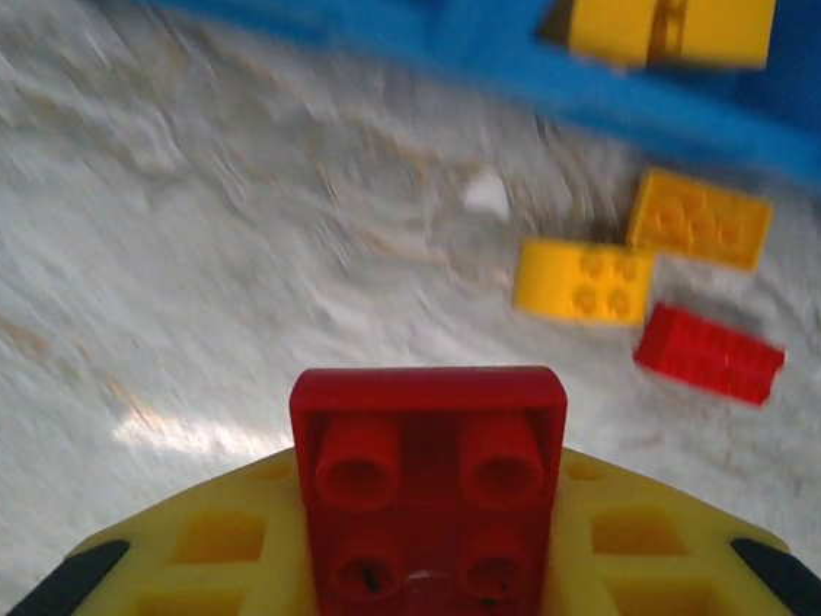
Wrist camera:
Question: need width of the orange-yellow lego at (x=686, y=216)
Answer in a sentence.
Answer: The span of the orange-yellow lego at (x=686, y=216) from edge to edge is 1.3 inches.

Question: As seen in the photo, which lies farther from the camera: the orange-yellow lego at (x=686, y=216) or the red square plastic brick at (x=430, y=463)? Answer in a sentence.
Answer: Between the orange-yellow lego at (x=686, y=216) and the red square plastic brick at (x=430, y=463), the object deeper in the scene is the orange-yellow lego.

